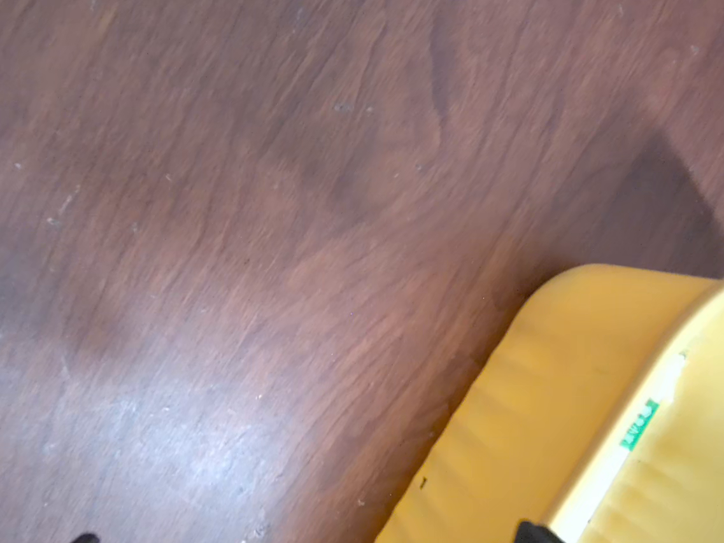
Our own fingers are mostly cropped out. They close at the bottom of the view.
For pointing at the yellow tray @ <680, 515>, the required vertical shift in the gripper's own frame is down.
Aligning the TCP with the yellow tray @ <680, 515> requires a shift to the right.
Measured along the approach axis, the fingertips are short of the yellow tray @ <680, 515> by 3.6 in.
